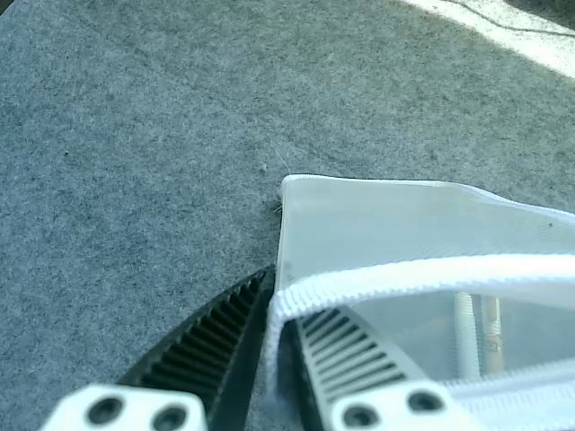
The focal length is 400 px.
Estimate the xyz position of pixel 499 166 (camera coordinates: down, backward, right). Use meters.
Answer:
(-0.035, -0.295, 0.154)

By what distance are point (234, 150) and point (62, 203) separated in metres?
0.14

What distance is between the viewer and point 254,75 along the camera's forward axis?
33.7cm

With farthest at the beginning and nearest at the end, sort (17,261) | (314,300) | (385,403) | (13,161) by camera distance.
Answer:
(13,161)
(17,261)
(314,300)
(385,403)

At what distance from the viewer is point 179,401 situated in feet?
0.24

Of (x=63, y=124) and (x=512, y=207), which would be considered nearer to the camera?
(x=512, y=207)

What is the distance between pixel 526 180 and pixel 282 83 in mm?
197

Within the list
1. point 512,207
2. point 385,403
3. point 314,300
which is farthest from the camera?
point 512,207

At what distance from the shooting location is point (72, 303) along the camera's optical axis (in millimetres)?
289

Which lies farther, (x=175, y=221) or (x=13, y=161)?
(x=13, y=161)

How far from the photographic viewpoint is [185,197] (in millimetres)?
308

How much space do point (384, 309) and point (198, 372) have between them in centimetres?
18.4

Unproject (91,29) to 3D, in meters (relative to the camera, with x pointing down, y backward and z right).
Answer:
(-0.168, -0.367, -0.177)

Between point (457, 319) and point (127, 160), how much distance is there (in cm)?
26.5

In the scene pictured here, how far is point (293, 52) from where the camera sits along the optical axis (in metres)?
0.34

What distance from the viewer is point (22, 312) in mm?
290

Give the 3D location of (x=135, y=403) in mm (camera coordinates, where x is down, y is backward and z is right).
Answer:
(34, -75, -28)

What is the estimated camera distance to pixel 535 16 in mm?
333

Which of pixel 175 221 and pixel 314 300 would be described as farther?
pixel 175 221

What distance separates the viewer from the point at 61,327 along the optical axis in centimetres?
28.4

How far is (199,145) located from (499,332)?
0.806 ft

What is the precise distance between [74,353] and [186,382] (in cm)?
23.4

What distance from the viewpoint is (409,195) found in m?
0.28
